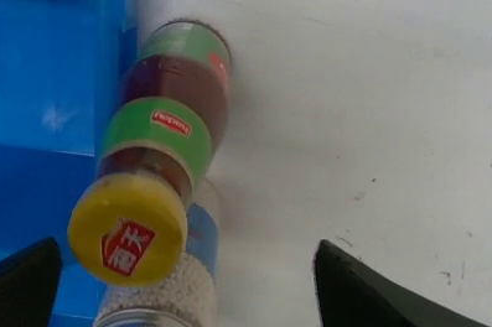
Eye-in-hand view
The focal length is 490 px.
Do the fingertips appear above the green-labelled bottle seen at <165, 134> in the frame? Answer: no
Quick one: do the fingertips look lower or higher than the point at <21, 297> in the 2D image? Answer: higher
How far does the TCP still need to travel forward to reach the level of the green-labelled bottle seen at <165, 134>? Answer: roughly 3.2 centimeters
